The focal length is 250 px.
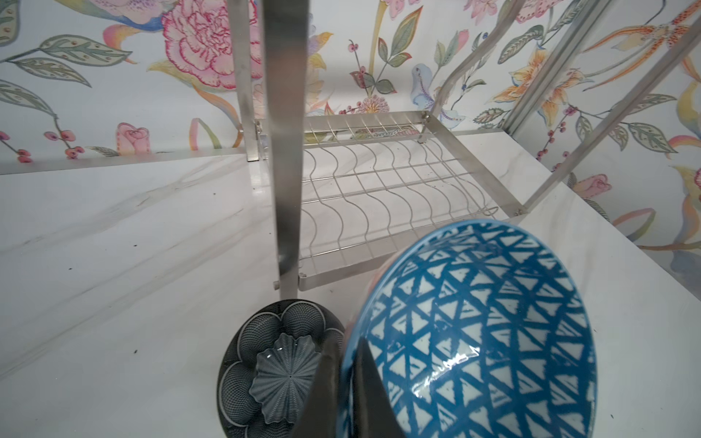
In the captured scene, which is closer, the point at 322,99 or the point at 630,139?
the point at 322,99

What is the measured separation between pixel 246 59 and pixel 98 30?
0.203 metres

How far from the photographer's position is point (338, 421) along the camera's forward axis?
2.84 inches

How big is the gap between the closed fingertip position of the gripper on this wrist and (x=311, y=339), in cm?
18.8

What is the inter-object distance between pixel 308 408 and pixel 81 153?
0.562 metres

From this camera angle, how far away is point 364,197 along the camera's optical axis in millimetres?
436

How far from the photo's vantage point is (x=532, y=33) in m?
0.557

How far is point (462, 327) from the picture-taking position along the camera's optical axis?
0.135 meters

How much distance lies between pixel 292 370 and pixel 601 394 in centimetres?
37.8

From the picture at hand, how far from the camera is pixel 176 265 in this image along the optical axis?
30.8 cm

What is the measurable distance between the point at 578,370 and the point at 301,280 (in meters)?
0.213

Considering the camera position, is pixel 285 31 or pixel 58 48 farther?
pixel 58 48

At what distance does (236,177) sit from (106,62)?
216mm

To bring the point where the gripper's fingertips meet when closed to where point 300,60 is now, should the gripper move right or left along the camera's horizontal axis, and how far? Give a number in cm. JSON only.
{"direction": "left", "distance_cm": 2.0}

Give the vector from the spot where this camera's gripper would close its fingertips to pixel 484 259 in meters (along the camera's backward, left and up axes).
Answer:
(-0.033, -0.072, 0.028)

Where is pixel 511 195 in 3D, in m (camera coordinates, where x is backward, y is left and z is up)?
(-0.400, -0.268, 0.026)

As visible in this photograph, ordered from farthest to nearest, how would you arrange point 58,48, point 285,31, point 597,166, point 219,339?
point 597,166, point 58,48, point 219,339, point 285,31

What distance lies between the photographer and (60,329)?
0.814ft

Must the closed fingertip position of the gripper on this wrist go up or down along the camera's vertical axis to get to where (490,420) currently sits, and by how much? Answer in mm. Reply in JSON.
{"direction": "down", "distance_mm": 46}

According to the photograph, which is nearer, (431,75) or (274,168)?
(274,168)

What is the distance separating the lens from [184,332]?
26.6cm

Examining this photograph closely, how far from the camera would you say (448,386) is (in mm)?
126

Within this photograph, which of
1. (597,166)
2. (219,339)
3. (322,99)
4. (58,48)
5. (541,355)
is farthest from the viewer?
(597,166)

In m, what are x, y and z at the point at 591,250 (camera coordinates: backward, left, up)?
(-0.456, -0.455, -0.067)

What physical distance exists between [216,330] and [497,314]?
27.5cm

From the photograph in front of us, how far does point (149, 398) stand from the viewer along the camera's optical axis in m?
0.229

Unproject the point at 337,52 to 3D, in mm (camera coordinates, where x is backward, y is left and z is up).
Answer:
(-447, 17, 273)
